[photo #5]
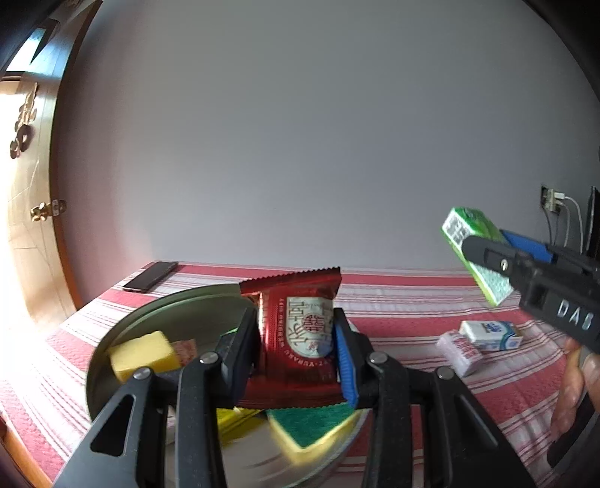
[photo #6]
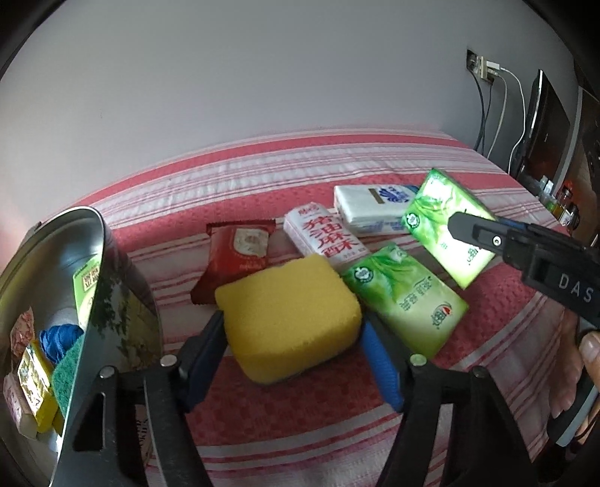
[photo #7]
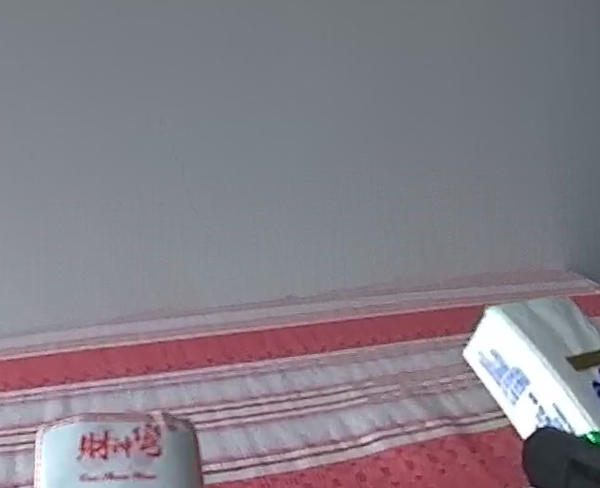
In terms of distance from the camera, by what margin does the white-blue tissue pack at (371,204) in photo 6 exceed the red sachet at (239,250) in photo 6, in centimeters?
3.2
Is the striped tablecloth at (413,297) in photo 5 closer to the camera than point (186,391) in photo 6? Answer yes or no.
No
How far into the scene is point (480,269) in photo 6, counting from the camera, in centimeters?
10.9
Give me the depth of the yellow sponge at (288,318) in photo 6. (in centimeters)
10.4
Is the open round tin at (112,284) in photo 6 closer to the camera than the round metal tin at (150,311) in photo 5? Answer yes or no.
Yes
